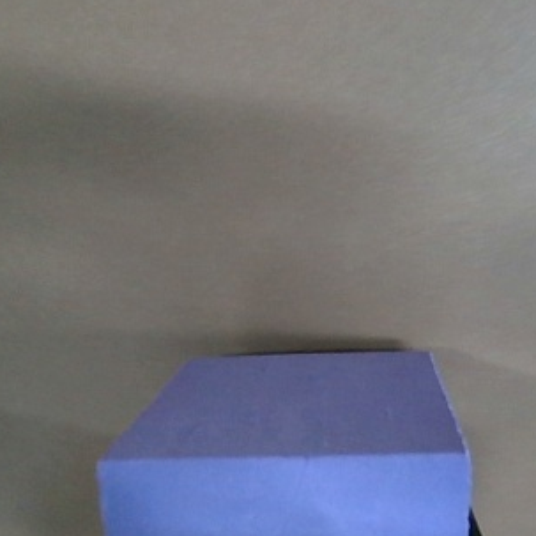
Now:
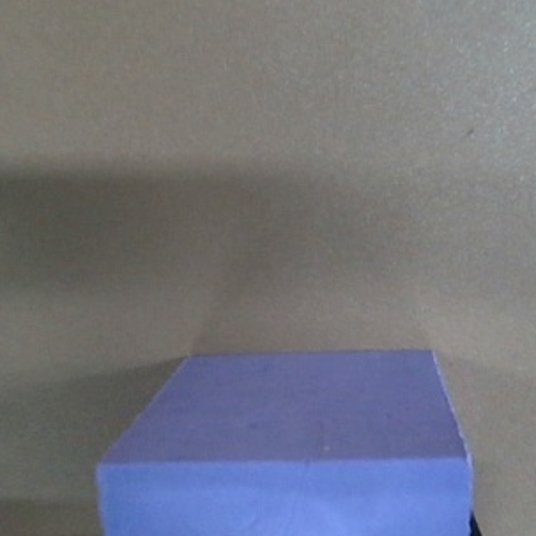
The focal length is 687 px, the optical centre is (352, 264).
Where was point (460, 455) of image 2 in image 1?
moved
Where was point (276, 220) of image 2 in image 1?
[56, 351]
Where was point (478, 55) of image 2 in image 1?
[250, 244]
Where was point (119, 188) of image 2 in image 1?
out of view
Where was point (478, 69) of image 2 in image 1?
[249, 256]
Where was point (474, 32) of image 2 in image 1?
[249, 224]
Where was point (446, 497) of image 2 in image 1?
moved
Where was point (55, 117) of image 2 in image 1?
out of view
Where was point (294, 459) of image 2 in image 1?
moved
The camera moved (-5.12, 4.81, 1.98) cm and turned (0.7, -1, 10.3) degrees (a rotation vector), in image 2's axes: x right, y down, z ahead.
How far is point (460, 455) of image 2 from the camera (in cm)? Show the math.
In image 1: it moved, so can't triangulate
Depth by eye ~ 10.5 cm
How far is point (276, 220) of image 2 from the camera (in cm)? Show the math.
In image 1: (56, 351)
Lens distortion: small
With the camera's turn undone = (56, 351) rotated by (-0.7, 1, -10.3) degrees = (90, 409)
Disparity in y = 409 - 220 = 189 px
Pixels from centre = 409 - 264 = 145 px
Depth = (focal length * move down - pixels from centre * move ahead) / disparity = (687 * 4.81 - 145 * 1.98) / 189 = (3304.47 - 287.1) / 189 = 3017.37 / 189 = 16.0 cm
